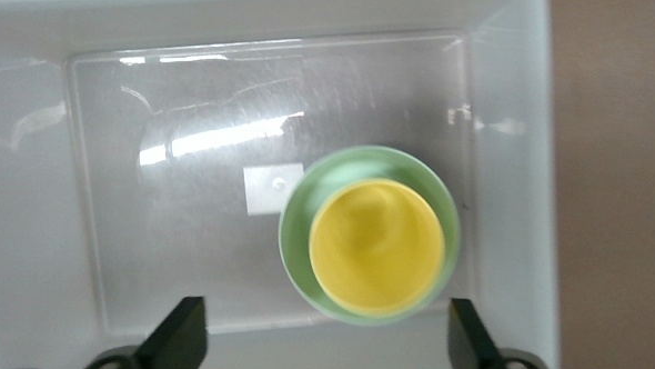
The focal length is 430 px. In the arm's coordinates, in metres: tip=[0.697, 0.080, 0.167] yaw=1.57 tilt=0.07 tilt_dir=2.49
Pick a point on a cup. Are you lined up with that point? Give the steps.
Cup: at (375, 246)
Where the gripper would land: (331, 258)
Error right in the image ≈ 0.031 m
Error up in the image ≈ -0.003 m
Image right, in the arm's axes = (cos(yaw), sin(yaw)) = (cos(1.57), sin(1.57)) = (0.001, 1.000)
Image up, in the arm's axes = (-sin(yaw), cos(yaw)) = (-1.000, 0.001)
Move = error right × image right + error up × image up = 0.031 × (0.001, 1.000) + (-0.003) × (-1.000, 0.001) = (0.003, 0.031) m
New position = tip + move = (0.697, 0.080) + (0.003, 0.031) = (0.700, 0.111) m
Distance to move = √(0.003² + 0.031²) = 0.031 m
Lined up (within 0.02 m)? 0.031 ≥ 0.02, so no
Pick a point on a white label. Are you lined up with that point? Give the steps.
White label: at (271, 188)
Where the gripper would land: (331, 258)
Error right in the image ≈ -0.046 m
Error up in the image ≈ 0.038 m
Image right, in the arm's axes = (cos(yaw), sin(yaw)) = (cos(1.57), sin(1.57)) = (0.001, 1.000)
Image up, in the arm's axes = (-sin(yaw), cos(yaw)) = (-1.000, 0.001)
Move = error right × image right + error up × image up = -0.046 × (0.001, 1.000) + 0.038 × (-1.000, 0.001) = (-0.038, -0.046) m
New position = tip + move = (0.697, 0.080) + (-0.038, -0.046) = (0.659, 0.034) m
Distance to move = √((-0.038)² + (-0.046)²) = 0.060 m
Lined up (within 0.02 m)? 0.060 ≥ 0.02, so no
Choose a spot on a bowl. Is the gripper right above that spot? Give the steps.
Bowl: at (294, 230)
Where the gripper would land: (331, 258)
Error right in the image ≈ -0.024 m
Error up in the image ≈ 0.015 m
Image right, in the arm's axes = (cos(yaw), sin(yaw)) = (cos(1.57), sin(1.57)) = (0.001, 1.000)
Image up, in the arm's axes = (-sin(yaw), cos(yaw)) = (-1.000, 0.001)
Move = error right × image right + error up × image up = -0.024 × (0.001, 1.000) + 0.015 × (-1.000, 0.001) = (-0.015, -0.024) m
New position = tip + move = (0.697, 0.080) + (-0.015, -0.024) = (0.682, 0.056) m
Distance to move = √((-0.015)² + (-0.024)²) = 0.028 m
Lined up (within 0.02 m)? 0.028 ≥ 0.02, so no
